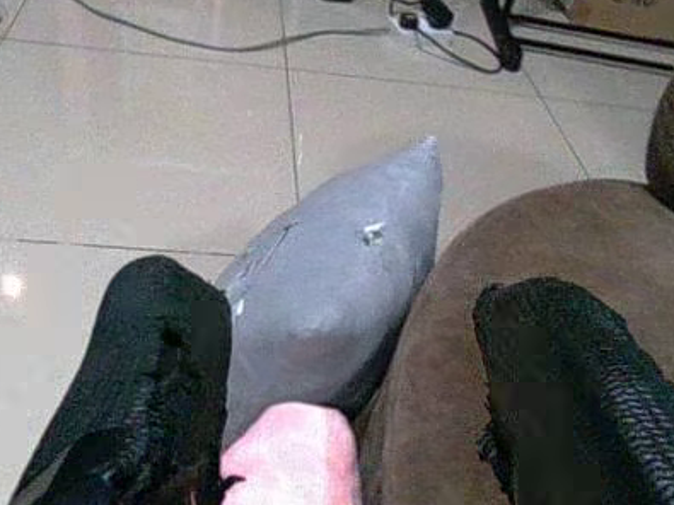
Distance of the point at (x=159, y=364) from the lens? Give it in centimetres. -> 6.9 cm, roughly.
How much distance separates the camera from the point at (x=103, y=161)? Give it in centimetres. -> I'd say 109.8 cm.
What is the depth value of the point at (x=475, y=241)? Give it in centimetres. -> I'd say 52.8 cm.
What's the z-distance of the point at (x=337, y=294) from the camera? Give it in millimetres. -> 454 mm, roughly.
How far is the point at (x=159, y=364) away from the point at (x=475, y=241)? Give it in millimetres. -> I get 475 mm.
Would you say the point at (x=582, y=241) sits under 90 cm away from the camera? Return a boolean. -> True
